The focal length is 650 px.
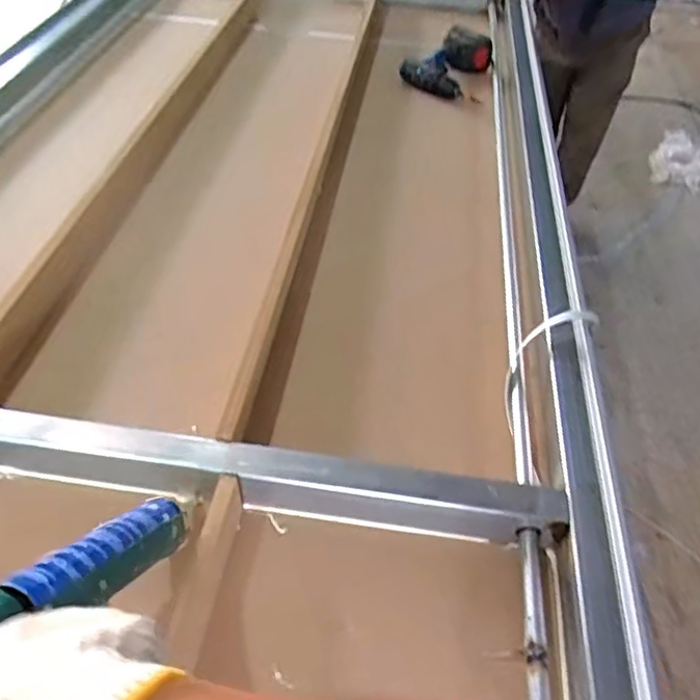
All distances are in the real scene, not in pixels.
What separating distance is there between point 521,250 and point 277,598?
66.6 centimetres

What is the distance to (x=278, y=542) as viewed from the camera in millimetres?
680

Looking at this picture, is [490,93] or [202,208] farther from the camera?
[490,93]

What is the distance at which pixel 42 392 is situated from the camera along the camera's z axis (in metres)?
0.828

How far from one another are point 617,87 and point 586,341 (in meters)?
1.854

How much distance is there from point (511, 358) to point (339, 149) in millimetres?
618

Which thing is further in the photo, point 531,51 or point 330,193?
point 531,51

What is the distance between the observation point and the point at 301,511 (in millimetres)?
713

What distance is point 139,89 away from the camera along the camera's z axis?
54.98 inches

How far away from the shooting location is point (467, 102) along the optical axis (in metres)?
1.444

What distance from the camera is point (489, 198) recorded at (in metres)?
1.143

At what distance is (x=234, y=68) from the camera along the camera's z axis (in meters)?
1.466

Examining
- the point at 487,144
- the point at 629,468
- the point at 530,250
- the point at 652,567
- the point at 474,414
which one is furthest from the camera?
the point at 629,468

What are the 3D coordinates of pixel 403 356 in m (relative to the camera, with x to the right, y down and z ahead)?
(0.072, 0.009, 0.875)

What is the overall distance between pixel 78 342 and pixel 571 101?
2051mm

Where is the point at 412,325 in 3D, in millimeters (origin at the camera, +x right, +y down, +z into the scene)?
(88, -34, 911)

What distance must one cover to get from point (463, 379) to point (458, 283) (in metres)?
0.189

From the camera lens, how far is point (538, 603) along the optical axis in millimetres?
620

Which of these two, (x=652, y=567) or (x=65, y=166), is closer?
(x=65, y=166)

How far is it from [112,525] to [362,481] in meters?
0.266

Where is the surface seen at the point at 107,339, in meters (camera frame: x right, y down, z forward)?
(-0.333, -0.015, 0.895)

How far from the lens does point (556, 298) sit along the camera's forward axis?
89.7 centimetres

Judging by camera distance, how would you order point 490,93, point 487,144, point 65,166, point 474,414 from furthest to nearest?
point 490,93 > point 487,144 > point 65,166 > point 474,414
